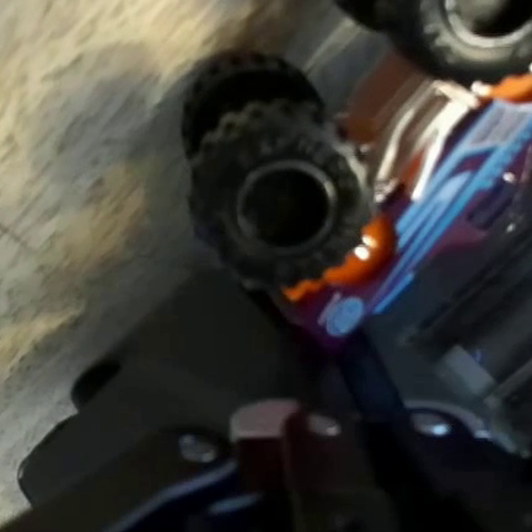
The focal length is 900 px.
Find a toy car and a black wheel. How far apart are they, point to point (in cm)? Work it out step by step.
Toy car: pixel (331, 199), depth ≈ 13.4 cm
Black wheel: pixel (281, 199), depth ≈ 13.5 cm
Offset across the image ≈ 0.7 cm
Depth offset = 13.5 - 13.4 = 0.1 cm
Straight-line distance = √(offset across the image² + depth offset²) = √(0.7² + 0.1²) = 0.7 cm
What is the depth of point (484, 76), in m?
0.13
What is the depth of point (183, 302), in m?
0.21
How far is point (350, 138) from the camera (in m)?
0.14
